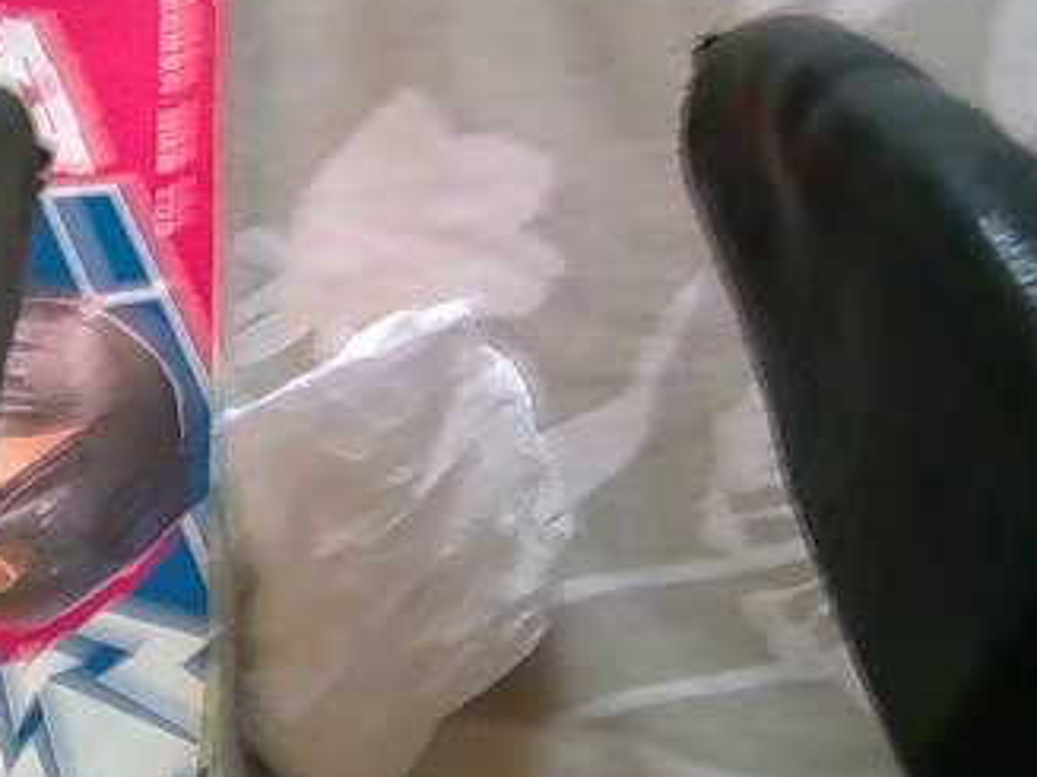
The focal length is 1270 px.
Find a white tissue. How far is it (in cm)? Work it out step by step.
Position in the image: (401, 515)
Edges: (382, 321), (421, 747)
Span in the image = sqrt((421 - 382)^2 + (747 - 321)^2) = 428 px
Physical span ≈ 5.6 cm
Depth = focal length * physical span / span in the image = 1270 * 5.6 / 428 = 16.6 cm
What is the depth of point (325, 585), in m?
0.164
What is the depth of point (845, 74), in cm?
7.9
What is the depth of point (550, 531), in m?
0.169
